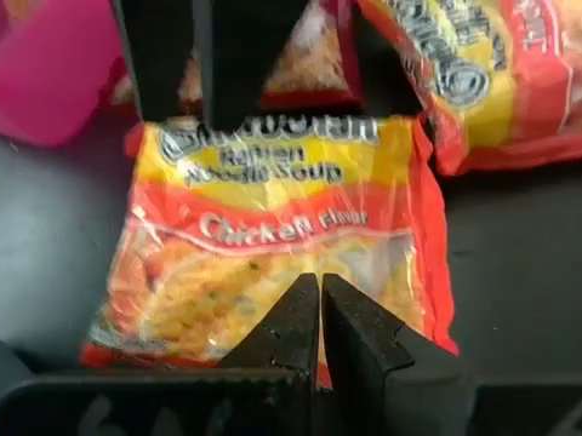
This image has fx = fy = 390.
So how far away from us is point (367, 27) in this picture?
0.239 meters
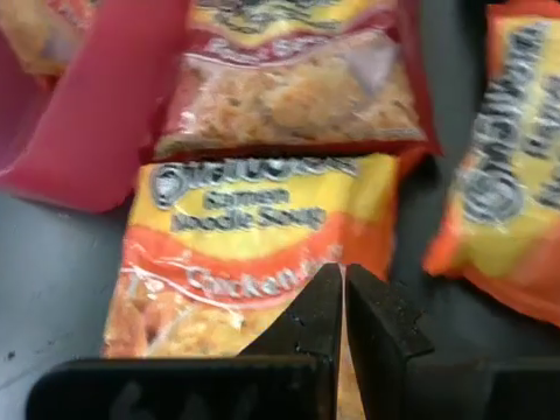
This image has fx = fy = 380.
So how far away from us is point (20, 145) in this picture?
0.265 meters
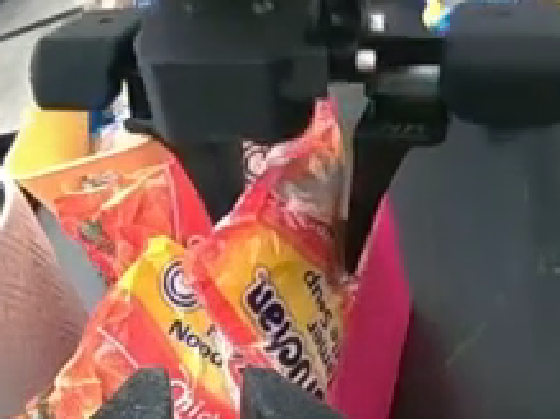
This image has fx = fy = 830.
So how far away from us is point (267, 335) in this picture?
0.299 meters
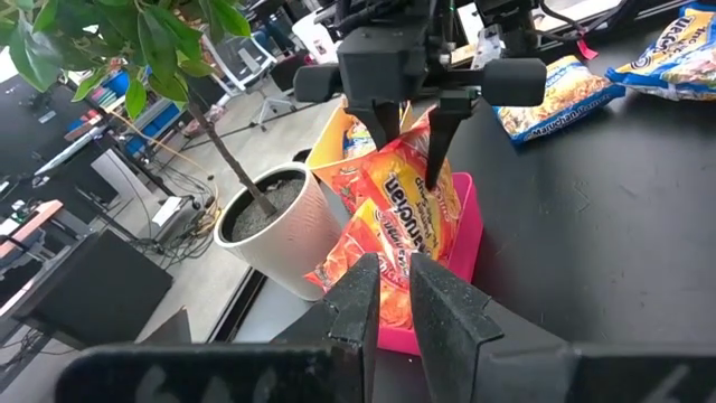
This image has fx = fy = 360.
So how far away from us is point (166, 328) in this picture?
2.215 meters
